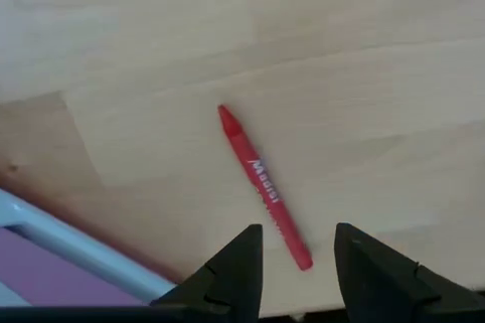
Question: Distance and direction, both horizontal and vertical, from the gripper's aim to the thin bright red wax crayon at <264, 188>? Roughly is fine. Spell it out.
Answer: Left by eleven millimetres, up by one millimetre.

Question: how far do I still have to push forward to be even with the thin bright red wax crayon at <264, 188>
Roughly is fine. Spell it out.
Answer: Forty-six millimetres.

